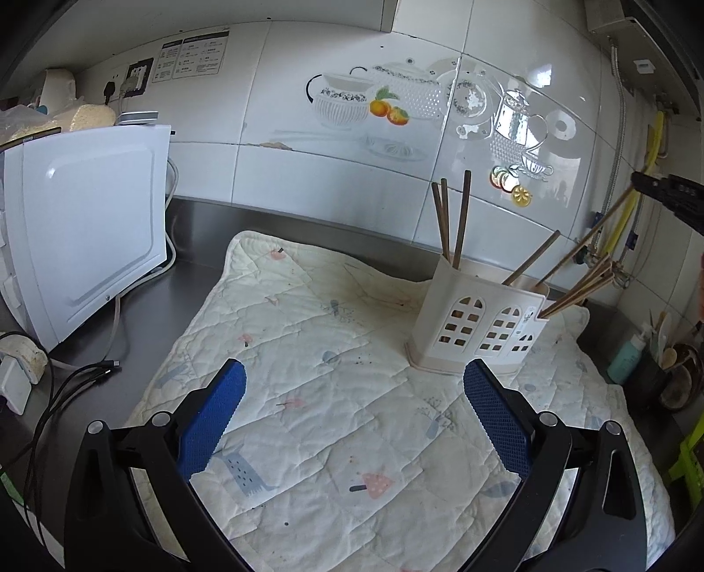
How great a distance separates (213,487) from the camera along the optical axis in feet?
0.474

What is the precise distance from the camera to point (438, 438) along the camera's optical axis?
242mm

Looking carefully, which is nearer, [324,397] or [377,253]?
[324,397]

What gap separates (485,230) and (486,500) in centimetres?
42.0

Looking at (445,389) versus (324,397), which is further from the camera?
(445,389)

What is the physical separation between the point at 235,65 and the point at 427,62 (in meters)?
0.327

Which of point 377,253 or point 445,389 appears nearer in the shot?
point 445,389

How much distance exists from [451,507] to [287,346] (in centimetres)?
25.9

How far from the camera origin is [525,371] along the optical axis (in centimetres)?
37.3

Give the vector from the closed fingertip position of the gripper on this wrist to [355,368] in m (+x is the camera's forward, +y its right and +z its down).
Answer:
(0.183, 0.001, 0.066)

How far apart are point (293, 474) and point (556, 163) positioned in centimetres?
61.0

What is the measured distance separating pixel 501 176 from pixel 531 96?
0.179 metres

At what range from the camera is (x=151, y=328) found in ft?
0.944

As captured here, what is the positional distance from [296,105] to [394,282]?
1.098 feet

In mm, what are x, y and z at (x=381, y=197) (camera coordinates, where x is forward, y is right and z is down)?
(428, 44, -143)

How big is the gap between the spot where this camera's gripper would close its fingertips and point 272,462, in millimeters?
143

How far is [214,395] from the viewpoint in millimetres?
80

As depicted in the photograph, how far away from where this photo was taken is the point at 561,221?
1.376ft

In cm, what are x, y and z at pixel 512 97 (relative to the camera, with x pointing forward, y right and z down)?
(32.8, 27.5, -32.6)

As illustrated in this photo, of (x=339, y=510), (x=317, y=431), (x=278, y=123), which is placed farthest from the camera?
(x=278, y=123)

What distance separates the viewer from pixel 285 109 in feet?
1.194

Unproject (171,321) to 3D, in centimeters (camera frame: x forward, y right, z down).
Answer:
(31.1, -25.5, 5.2)

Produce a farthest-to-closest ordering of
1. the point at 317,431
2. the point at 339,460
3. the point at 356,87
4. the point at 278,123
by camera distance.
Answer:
the point at 278,123
the point at 356,87
the point at 317,431
the point at 339,460

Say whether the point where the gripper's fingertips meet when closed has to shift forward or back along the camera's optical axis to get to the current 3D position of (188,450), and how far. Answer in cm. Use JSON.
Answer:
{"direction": "back", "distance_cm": 7.4}

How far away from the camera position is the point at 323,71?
0.334 meters

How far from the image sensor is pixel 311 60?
12.74 inches

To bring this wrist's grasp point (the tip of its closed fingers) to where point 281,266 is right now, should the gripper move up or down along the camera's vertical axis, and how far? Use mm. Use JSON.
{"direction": "up", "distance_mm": 65}
